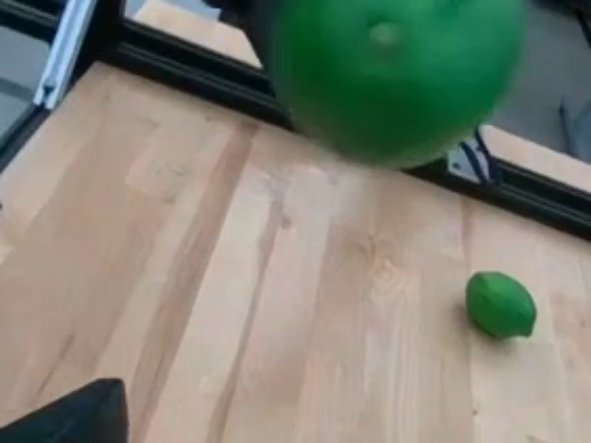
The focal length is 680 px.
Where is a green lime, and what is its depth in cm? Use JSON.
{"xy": [397, 47], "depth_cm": 15.3}
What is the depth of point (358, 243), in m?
0.621
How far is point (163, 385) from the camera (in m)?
0.453
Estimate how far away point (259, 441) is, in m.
0.448
